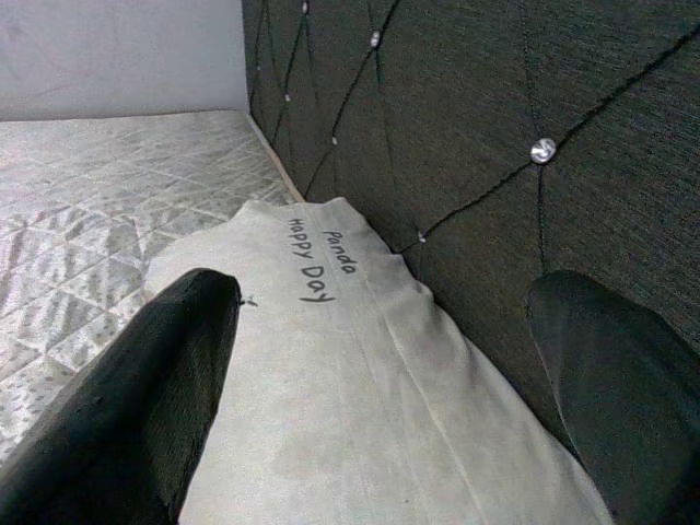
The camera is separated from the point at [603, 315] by 7.7 centimetres.
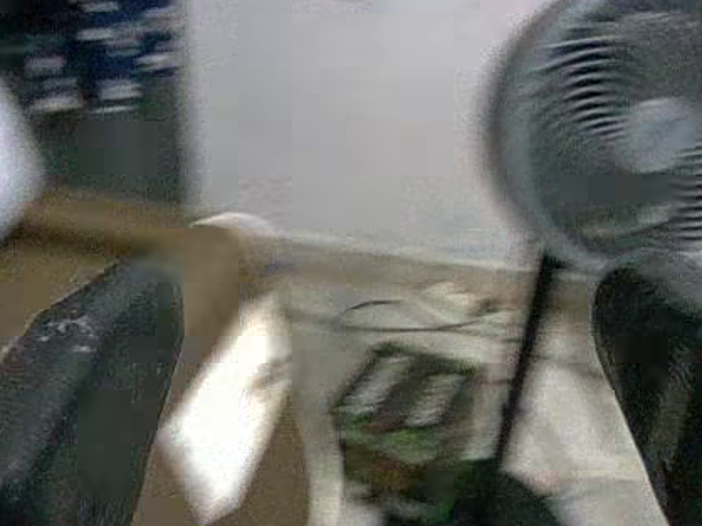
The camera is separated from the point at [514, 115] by 55.5 centimetres.
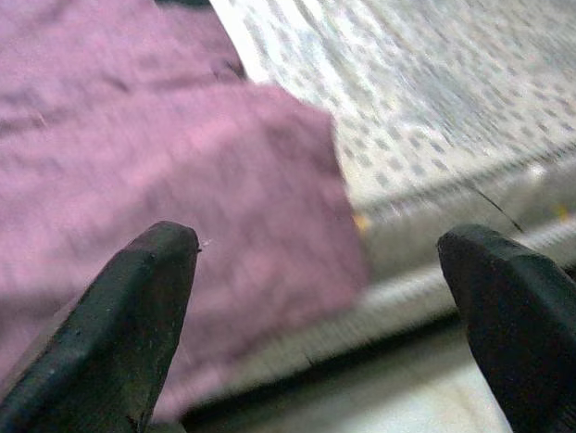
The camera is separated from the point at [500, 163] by 26.2 centimetres.
